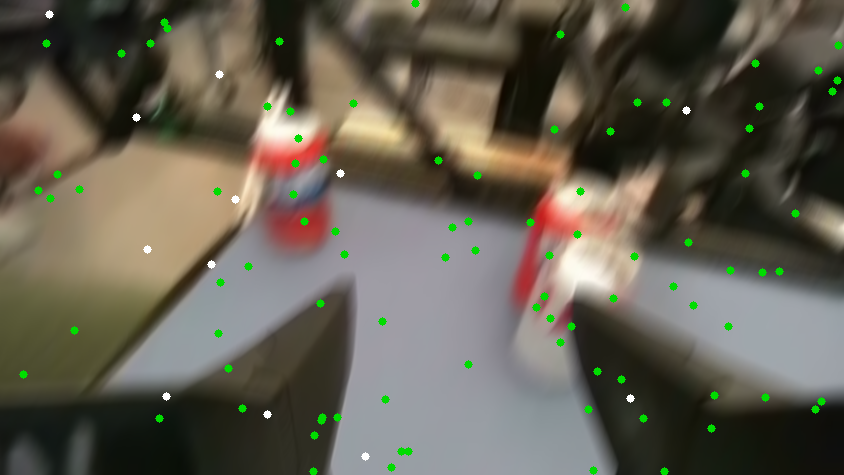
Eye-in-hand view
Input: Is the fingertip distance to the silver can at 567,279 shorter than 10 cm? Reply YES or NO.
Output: NO.
